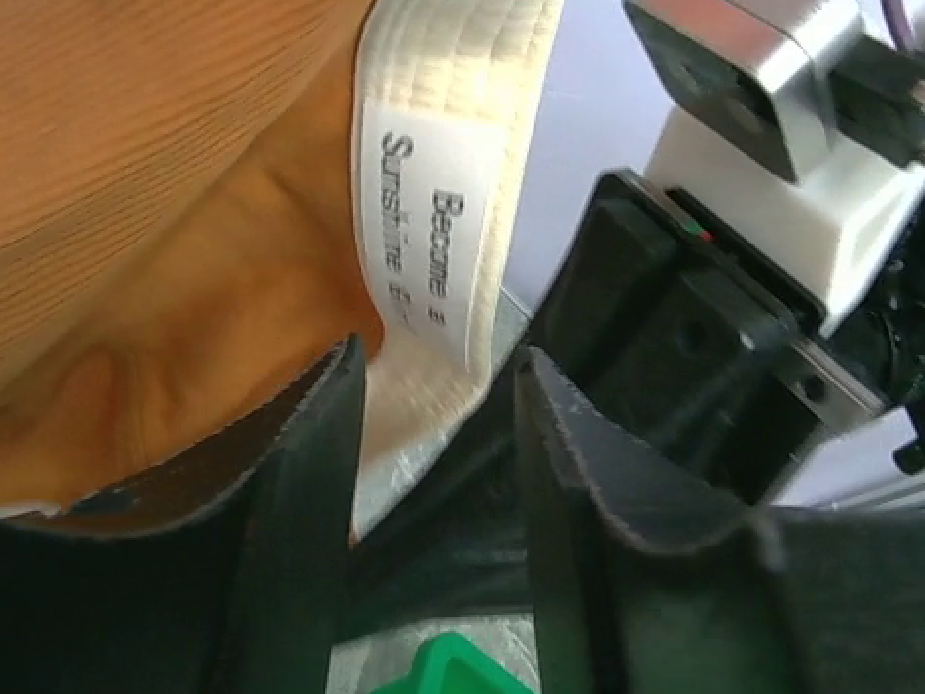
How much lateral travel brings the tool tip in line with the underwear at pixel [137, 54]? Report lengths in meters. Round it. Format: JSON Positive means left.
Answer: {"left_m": 0.05}
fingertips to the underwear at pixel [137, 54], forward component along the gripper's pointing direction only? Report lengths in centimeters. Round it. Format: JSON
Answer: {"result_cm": 4}
